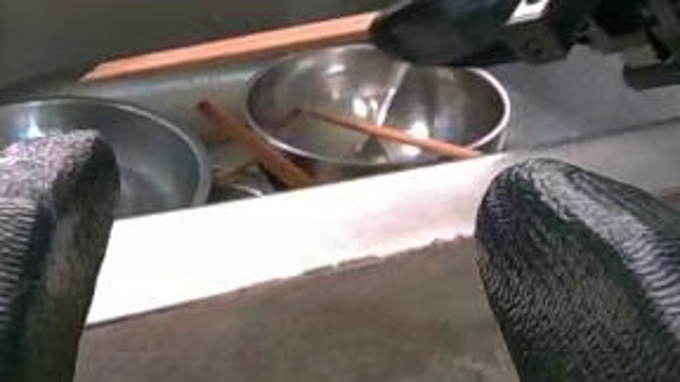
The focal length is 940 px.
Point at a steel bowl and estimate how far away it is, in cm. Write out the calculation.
Position in the image: (454, 104)
Endpoints: (253, 126), (503, 87)
Apparent size = sqrt((503 - 253)^2 + (126 - 87)^2) = 253 px
Actual size ≈ 14.9 cm
Depth = focal length * actual size / apparent size = 940 * 14.9 / 253 = 55.4 cm
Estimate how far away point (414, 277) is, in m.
0.145
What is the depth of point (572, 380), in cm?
8.0
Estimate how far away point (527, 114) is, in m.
0.580
